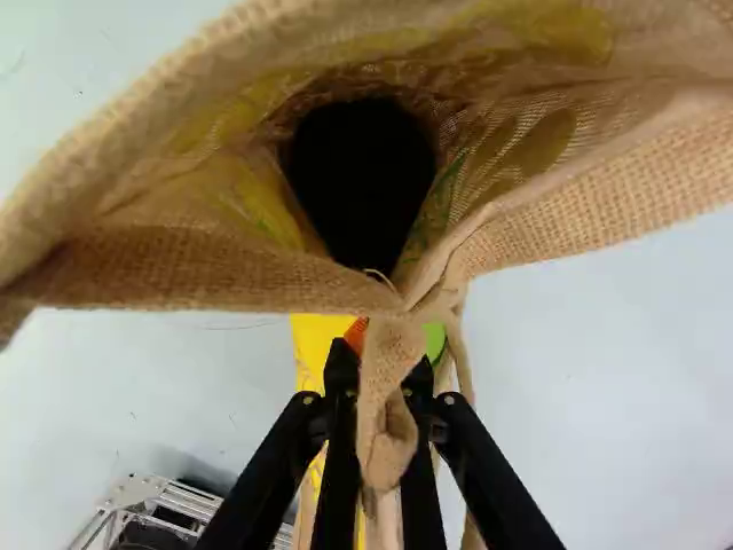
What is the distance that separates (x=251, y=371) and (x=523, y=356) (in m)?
0.388

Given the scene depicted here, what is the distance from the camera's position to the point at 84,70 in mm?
266

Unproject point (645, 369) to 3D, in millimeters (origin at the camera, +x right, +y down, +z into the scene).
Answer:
(389, 122, 394)

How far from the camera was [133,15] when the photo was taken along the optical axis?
25.4cm

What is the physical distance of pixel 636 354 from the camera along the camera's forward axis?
386 millimetres

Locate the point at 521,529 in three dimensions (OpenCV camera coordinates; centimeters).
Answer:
(4.2, 7.2, 7.9)

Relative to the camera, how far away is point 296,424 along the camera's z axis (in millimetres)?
115

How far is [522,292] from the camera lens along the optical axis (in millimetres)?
352

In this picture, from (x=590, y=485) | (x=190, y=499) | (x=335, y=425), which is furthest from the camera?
(x=590, y=485)

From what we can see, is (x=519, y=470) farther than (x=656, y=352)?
Yes

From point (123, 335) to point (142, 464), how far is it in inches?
9.97

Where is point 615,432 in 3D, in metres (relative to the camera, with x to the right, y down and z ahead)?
(0.377, 0.234, 0.430)

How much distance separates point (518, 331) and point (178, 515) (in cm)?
55.0

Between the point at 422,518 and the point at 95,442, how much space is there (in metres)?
0.621

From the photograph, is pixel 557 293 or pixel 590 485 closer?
pixel 557 293

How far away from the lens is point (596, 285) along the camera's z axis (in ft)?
1.153

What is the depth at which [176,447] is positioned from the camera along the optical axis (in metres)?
0.443

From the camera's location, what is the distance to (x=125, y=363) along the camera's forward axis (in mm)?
387

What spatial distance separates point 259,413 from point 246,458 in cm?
10.3

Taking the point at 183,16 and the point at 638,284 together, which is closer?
the point at 183,16

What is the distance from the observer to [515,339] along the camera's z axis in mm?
373

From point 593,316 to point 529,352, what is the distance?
94 mm

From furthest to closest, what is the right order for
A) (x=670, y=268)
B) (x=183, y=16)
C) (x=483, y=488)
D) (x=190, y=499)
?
(x=190, y=499) > (x=670, y=268) > (x=183, y=16) > (x=483, y=488)
